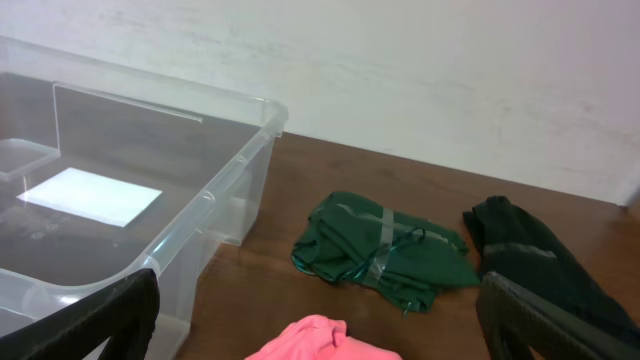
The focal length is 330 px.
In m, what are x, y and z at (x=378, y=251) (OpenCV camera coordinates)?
(0.059, 0.070, 0.312)

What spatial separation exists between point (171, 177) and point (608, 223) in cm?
69.7

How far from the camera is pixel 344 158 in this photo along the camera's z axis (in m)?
0.575

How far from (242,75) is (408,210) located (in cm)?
37.0

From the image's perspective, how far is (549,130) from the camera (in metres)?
0.568

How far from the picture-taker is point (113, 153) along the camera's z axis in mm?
403

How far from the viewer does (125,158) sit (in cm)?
40.2

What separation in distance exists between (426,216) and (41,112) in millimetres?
519

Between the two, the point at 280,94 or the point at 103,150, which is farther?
the point at 280,94

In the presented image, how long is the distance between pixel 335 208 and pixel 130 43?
49.8 centimetres

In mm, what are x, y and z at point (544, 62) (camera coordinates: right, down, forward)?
(366, -187, 517)

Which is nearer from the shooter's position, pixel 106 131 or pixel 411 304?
pixel 411 304

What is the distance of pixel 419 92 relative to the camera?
56.2cm

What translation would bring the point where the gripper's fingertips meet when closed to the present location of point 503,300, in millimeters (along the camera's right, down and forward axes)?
(48, -4, -12)

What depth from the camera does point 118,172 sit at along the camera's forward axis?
40.0cm

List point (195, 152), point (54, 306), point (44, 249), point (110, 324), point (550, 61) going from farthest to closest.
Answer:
point (550, 61)
point (195, 152)
point (44, 249)
point (54, 306)
point (110, 324)

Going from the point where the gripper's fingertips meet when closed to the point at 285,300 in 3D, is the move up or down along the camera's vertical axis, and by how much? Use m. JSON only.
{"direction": "down", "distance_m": 0.077}

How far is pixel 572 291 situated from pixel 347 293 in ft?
0.742

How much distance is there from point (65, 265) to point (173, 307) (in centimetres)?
12.8

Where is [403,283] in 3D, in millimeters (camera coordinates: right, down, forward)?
(82, 100, 308)

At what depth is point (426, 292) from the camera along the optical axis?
312 mm

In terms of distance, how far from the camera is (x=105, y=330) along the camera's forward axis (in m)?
0.073

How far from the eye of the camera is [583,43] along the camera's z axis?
1.640 feet

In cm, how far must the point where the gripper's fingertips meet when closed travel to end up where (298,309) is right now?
21.6

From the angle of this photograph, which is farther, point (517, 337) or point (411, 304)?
point (411, 304)

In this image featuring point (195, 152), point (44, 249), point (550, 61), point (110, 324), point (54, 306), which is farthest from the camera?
point (550, 61)

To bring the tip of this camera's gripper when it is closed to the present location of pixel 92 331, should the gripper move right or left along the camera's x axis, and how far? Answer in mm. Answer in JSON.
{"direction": "left", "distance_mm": 48}
